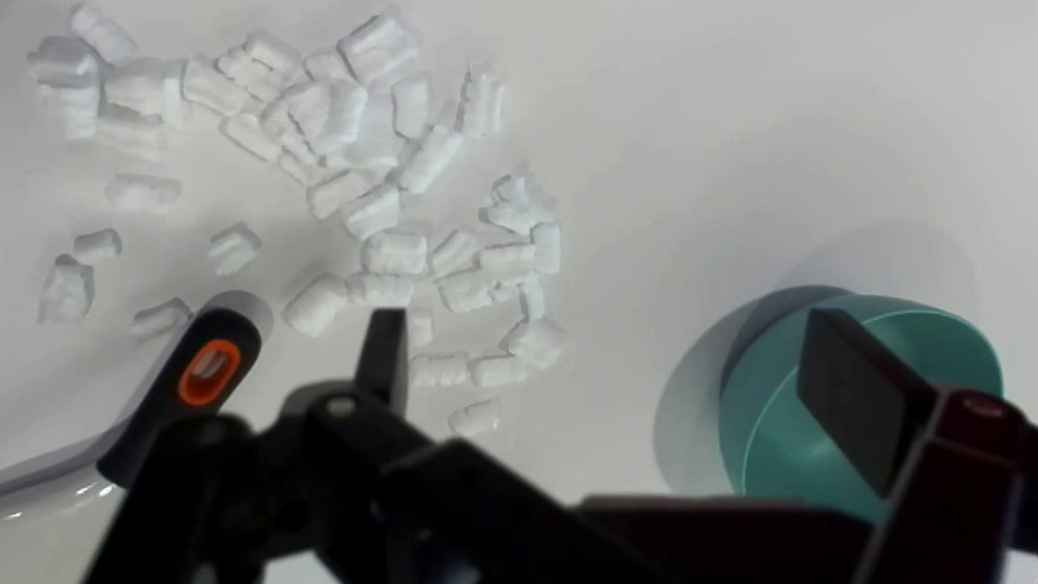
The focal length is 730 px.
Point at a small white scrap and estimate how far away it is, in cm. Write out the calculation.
Position in the image: (310, 312)
Edge pixels: (295, 328), (342, 281)
Size in the image = sqrt((342 - 295)**2 + (328 - 281)**2) = 66 px
Real size ~ 3.6 cm
Distance from the camera = focal length * real size / size in the image = 730 * 3.6 / 66 = 39.8 cm
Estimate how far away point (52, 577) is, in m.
0.362
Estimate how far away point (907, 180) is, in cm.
45.8
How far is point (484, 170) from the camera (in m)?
0.391
